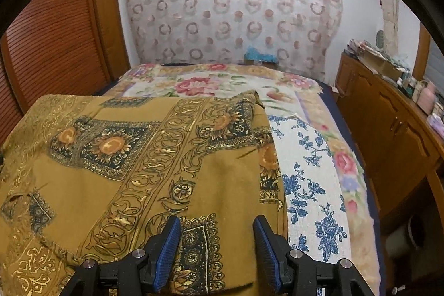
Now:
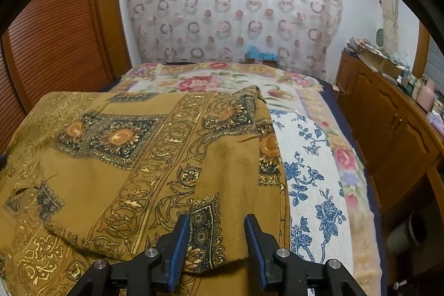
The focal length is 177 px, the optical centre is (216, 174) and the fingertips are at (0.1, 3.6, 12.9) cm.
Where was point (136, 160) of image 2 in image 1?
[127, 172]
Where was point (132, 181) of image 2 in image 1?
[122, 196]
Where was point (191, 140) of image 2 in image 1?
[185, 150]
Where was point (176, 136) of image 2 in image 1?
[169, 146]
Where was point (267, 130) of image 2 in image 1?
[266, 140]
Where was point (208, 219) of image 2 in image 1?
[200, 240]
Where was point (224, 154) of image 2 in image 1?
[220, 169]
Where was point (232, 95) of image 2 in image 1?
[229, 101]
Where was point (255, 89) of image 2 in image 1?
[253, 94]
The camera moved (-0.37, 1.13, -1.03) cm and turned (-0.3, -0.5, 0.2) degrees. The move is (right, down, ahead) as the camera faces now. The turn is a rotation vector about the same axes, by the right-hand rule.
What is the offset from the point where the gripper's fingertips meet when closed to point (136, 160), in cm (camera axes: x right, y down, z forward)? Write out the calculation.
In image 1: (127, 172)
Lens distortion: too large to triangulate
Depth ≈ 16.5 cm
Right of the camera ≈ -8.1 cm
Down from the camera ≈ -1.4 cm
From the fingertips = (right, down, depth) − fingertips = (-8.1, -1.4, 16.5) − (0.1, 3.6, 12.9) = (-8.2, -5.0, 3.6) cm
Would the fingertips close on that exact spot? no
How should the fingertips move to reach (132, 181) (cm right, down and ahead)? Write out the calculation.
In image 1: (122, 196)
Lens distortion: too large to triangulate
Depth ≈ 14.8 cm
Right of the camera ≈ -7.6 cm
Down from the camera ≈ 0.7 cm
From the fingertips = (right, down, depth) − fingertips = (-7.6, 0.7, 14.8) − (0.1, 3.6, 12.9) = (-7.7, -2.9, 1.9) cm
Would the fingertips close on that exact spot? no
